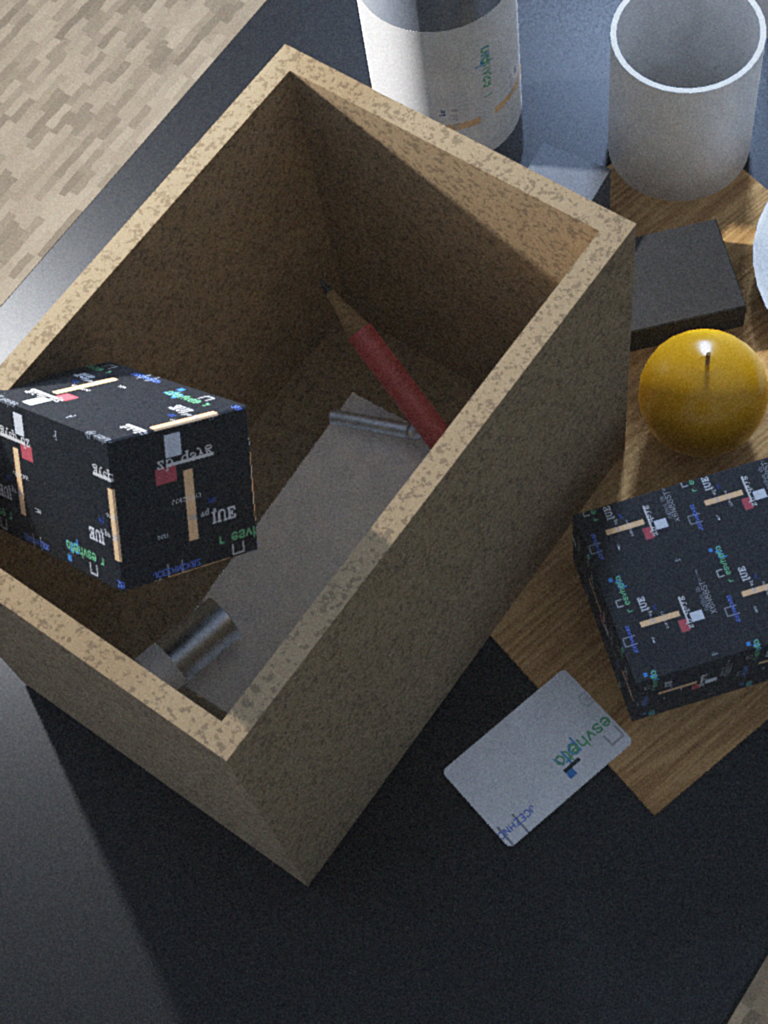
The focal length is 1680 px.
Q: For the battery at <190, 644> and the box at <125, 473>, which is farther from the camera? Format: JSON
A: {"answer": "battery"}
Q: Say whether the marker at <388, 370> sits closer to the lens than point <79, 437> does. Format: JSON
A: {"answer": false}
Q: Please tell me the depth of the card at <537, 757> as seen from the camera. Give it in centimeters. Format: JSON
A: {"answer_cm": 87.5}
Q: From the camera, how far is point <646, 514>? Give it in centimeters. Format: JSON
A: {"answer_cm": 86.5}
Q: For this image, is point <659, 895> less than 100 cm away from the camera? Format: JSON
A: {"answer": true}
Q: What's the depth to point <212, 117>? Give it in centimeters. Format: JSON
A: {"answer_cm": 108.3}
